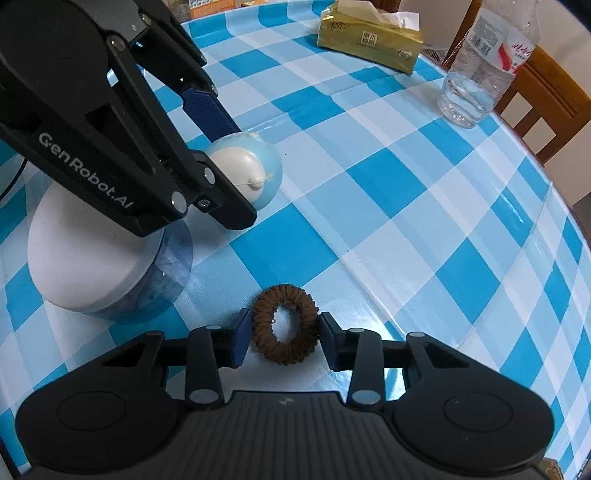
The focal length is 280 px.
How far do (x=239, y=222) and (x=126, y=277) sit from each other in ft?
0.201

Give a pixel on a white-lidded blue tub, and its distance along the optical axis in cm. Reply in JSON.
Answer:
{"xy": [103, 266], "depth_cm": 10.9}

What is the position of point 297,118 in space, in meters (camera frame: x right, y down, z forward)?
(0.009, -0.125, 0.235)

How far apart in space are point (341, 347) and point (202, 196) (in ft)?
0.270

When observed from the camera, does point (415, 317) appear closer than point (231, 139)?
No

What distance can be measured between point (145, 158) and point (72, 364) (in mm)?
189

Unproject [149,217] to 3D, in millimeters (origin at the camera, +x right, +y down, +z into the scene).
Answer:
(-41, -11, 75)

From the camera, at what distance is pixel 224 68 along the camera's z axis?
0.863ft

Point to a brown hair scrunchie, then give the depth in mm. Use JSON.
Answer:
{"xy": [284, 334], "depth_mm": 170}

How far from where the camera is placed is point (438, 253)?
19.6 centimetres

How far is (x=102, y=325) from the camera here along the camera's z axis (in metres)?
0.163

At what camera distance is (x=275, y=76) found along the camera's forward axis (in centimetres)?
25.8

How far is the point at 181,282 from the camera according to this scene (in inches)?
6.63

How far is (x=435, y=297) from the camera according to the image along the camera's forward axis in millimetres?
184

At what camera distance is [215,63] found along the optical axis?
0.267 meters

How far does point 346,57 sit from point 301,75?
0.273 feet

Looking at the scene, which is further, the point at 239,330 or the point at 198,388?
the point at 239,330

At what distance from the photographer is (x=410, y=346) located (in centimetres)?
8.9
